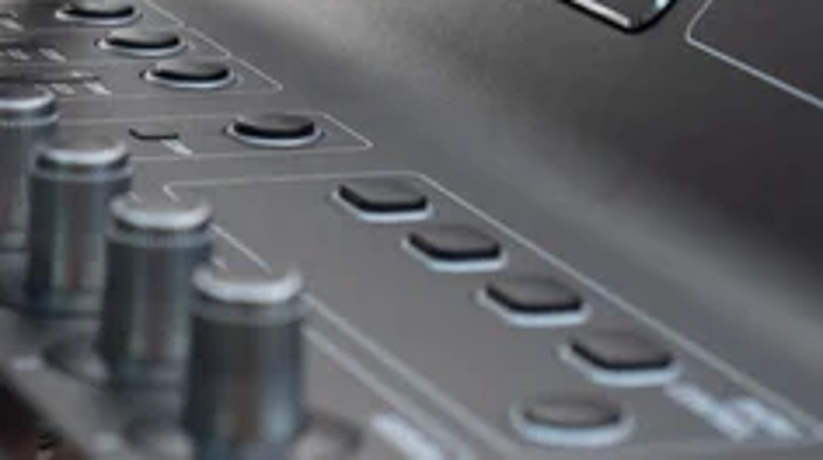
- Checking: how far is the point at column 685, row 99 from my camera right now?
- Approx. 51.8 cm
- Give an estimate of the distance between the knob shaft seen at column 71, row 221 and the silver knob seen at column 151, row 287.
- Approx. 2.2 cm
- At what distance from the camera does the knob shaft seen at column 71, row 221 appear?
- Approx. 46.4 cm
